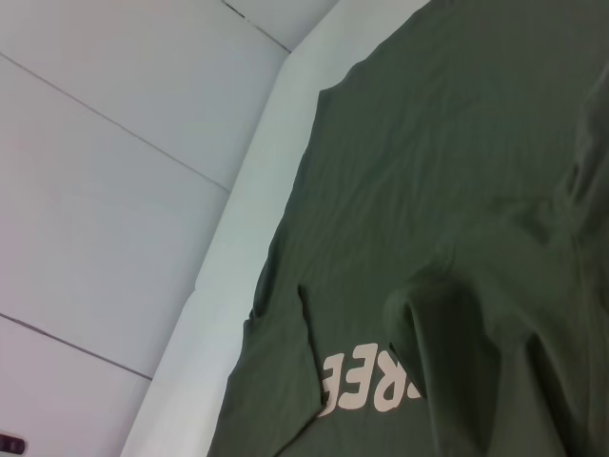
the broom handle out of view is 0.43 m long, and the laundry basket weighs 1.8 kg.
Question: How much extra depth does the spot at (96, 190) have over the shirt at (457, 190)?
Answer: approximately 0.539 m

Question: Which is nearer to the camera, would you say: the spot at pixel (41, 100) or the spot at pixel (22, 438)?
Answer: the spot at pixel (22, 438)

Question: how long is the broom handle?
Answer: 0.43 m

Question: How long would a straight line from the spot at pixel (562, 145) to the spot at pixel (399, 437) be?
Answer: approximately 0.220 m

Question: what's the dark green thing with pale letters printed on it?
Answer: a shirt

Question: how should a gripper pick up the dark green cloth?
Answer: pinch some fabric and lift gently

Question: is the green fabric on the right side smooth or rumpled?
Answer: rumpled, with raised folds

